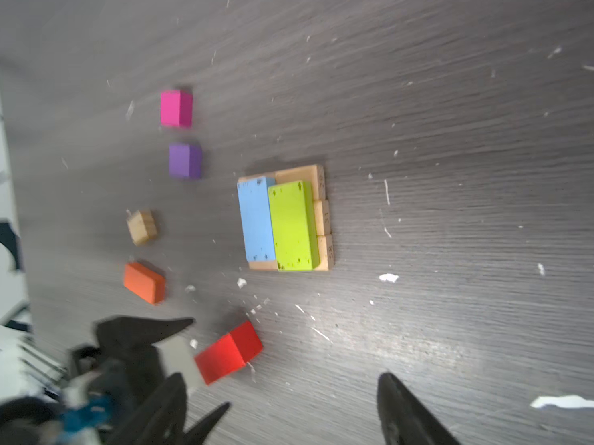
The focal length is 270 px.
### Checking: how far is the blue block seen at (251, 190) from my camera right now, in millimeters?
Its depth is about 210mm.

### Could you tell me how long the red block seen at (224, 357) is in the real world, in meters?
I'd put the red block seen at (224, 357) at 0.064m.

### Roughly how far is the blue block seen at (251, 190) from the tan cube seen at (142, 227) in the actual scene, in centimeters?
17.4cm

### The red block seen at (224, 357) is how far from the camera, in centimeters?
Around 24.2cm.

